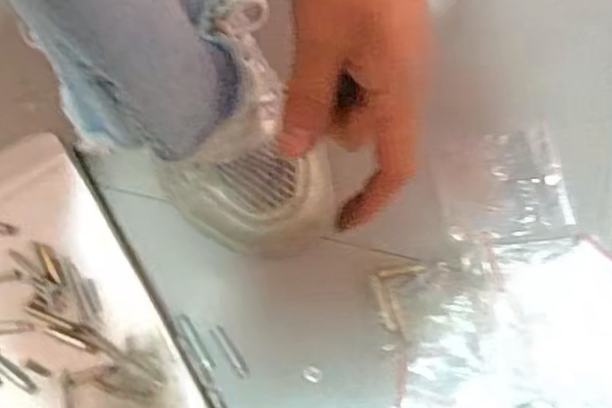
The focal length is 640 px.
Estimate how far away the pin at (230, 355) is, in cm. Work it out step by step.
Endpoints: (213, 326), (247, 377)
Real size ≈ 3.7 cm
Size in the image = sqrt((247 - 213)^2 + (377 - 326)^2) = 61 px
Depth = focal length * real size / size in the image = 640 * 3.7 / 61 = 38.8 cm
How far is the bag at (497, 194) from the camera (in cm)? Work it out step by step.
Endpoints: (437, 200), (564, 180)
Real size ≈ 8.3 cm
Size in the image = sqrt((564 - 437)^2 + (200 - 180)^2) = 129 px
Depth = focal length * real size / size in the image = 640 * 8.3 / 129 = 41.2 cm
